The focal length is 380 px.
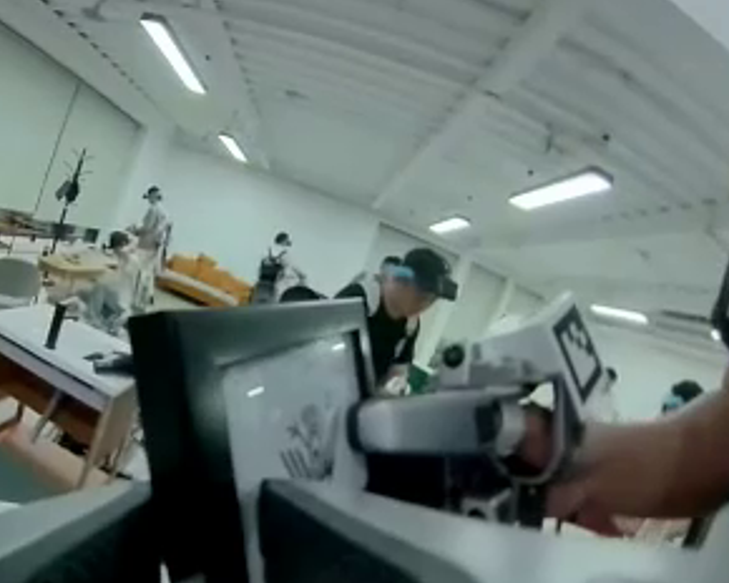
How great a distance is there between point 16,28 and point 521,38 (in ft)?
13.237

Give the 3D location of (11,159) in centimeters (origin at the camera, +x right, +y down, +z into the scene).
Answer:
(-354.3, -149.0, 265.7)

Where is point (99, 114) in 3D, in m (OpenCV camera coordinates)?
(-3.286, -2.456, 3.853)

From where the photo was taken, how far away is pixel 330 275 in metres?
5.511

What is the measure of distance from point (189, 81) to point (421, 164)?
2.431 m

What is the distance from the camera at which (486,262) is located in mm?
5600

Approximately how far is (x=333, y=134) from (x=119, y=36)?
2.600 metres

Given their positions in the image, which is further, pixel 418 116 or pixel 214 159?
pixel 214 159

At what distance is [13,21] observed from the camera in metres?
1.976

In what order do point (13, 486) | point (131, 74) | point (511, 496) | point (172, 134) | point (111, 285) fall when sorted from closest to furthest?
1. point (511, 496)
2. point (13, 486)
3. point (111, 285)
4. point (131, 74)
5. point (172, 134)

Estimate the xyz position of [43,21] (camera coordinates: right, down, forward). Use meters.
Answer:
(-2.818, -2.788, 2.300)

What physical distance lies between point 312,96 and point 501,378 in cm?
382.6

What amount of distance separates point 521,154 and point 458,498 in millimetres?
3612

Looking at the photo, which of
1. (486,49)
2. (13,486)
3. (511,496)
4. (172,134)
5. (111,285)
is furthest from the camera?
(172,134)

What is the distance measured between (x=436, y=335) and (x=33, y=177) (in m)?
5.652

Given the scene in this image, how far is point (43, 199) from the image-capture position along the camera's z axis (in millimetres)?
3415

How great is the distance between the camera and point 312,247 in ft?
17.912

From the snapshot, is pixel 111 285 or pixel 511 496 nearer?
pixel 511 496

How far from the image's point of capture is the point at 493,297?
5.628 meters

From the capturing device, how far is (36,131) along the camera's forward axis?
113.75 inches

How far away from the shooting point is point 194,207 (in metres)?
5.133

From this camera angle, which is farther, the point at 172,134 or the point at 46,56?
the point at 172,134

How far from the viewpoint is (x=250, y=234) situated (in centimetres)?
529.9
